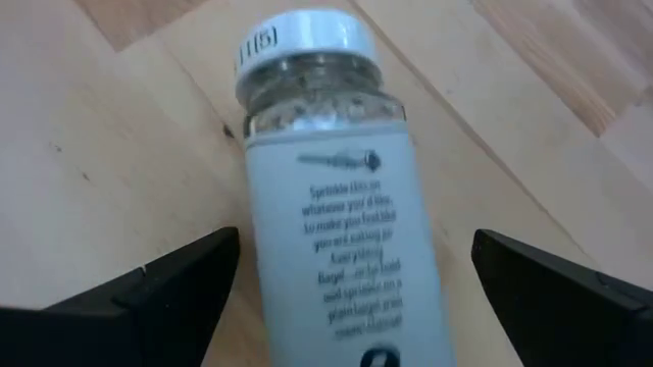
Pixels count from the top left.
How far away does point (150,315) sit from the point where this was shot?
[A] 9 cm [B] 4 cm [C] 6 cm
=> C
So how far away from us is point (532,282) in this picture?
[A] 2 cm [B] 16 cm [C] 8 cm [D] 4 cm
=> C
I want to know how far point (189,51) is from the camera.
[A] 27 cm [B] 13 cm
=> B
